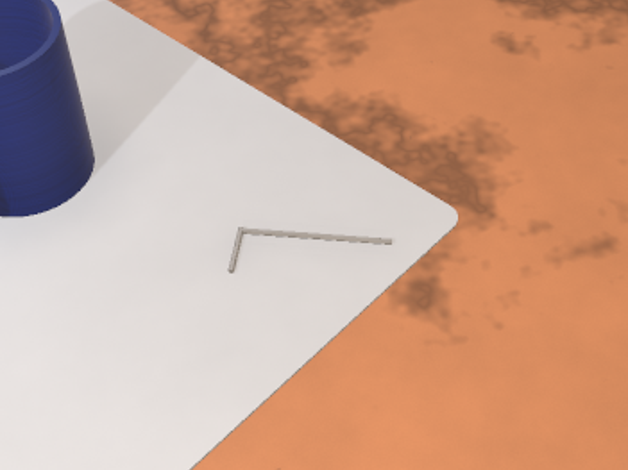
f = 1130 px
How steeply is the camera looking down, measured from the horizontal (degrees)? around 48°
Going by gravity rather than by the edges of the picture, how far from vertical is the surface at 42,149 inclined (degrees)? around 1°
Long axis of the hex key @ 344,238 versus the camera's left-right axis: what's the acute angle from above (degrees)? around 8°
